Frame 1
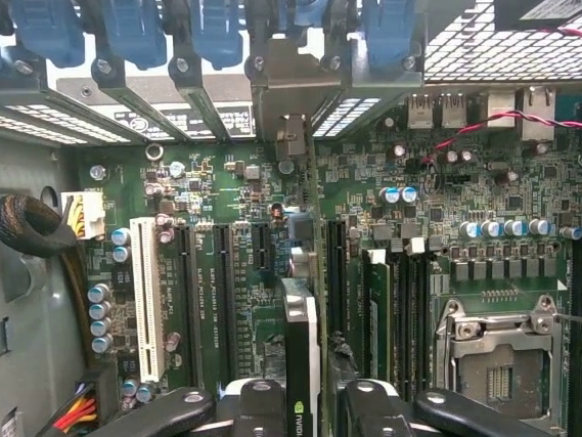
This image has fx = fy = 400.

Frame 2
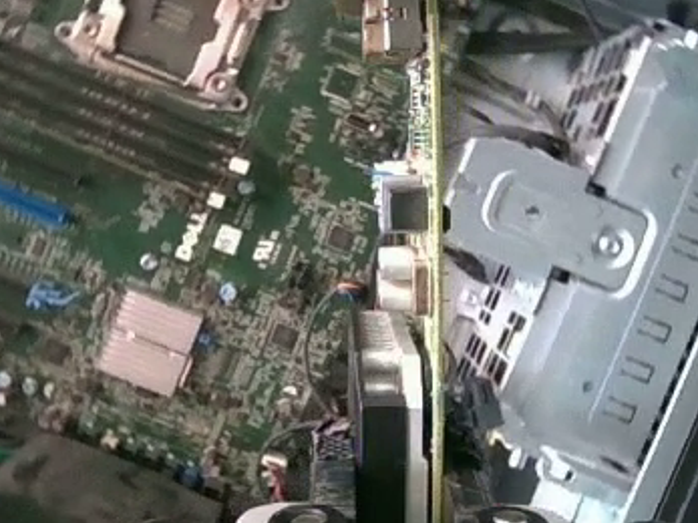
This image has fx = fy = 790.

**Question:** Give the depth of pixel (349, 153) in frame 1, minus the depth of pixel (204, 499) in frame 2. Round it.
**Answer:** -17 centimeters

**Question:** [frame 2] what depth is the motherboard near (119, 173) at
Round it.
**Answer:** 40 centimeters

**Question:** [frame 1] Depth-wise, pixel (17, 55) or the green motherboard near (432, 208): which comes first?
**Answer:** Pixel (17, 55)

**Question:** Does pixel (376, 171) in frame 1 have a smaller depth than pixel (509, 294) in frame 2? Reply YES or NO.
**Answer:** YES

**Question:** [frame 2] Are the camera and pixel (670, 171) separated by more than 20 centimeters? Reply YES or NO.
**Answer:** YES

